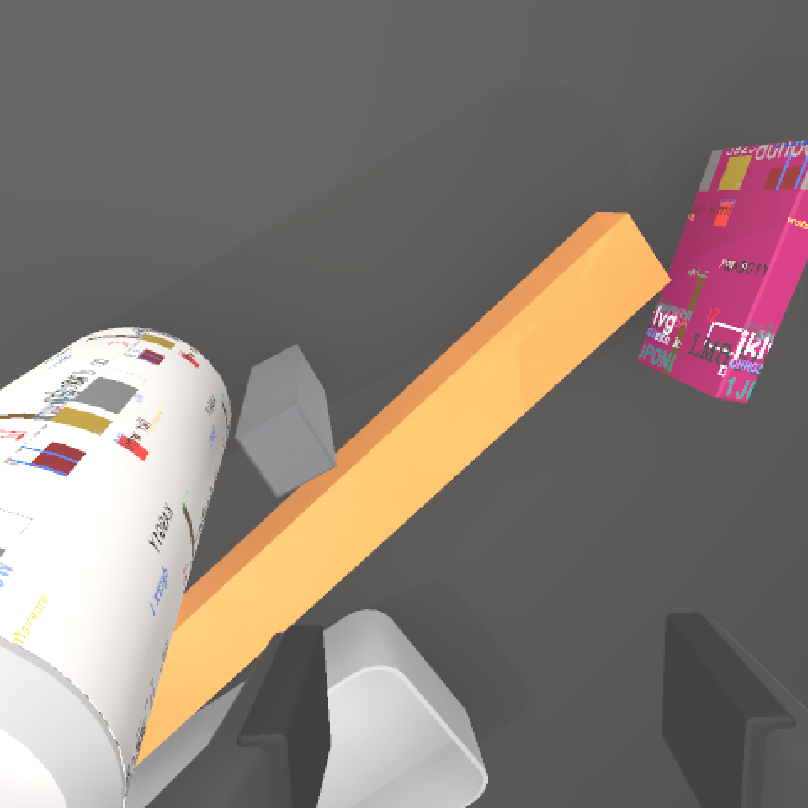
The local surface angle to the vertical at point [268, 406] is 0 deg.
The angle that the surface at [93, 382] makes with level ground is 90 deg.
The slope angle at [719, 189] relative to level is 90 deg.
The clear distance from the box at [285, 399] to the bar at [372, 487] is 0.8 inches.
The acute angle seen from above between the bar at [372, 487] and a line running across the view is 42 deg.
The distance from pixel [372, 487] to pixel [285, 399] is 2.3 inches.
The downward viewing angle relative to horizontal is 68 deg.
